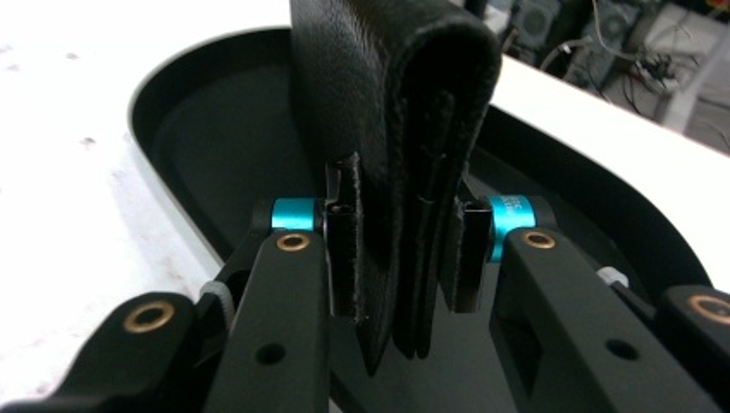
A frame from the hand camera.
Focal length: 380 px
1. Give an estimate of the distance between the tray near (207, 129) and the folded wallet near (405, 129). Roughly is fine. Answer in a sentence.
The distance of the tray near (207, 129) from the folded wallet near (405, 129) is about 19 cm.
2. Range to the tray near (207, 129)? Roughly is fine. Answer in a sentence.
The tray near (207, 129) is at a depth of 23 cm.
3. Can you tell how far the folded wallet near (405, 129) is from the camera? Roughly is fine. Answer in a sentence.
Seen from the camera, the folded wallet near (405, 129) lies at a depth of 8 cm.
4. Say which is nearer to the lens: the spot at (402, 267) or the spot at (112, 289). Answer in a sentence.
From the camera's viewpoint, the closer of the spot at (402, 267) and the spot at (112, 289) is the spot at (402, 267).
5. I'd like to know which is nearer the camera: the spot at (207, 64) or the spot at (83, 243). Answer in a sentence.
The nearer to the camera, of the spot at (207, 64) and the spot at (83, 243), is the spot at (83, 243).
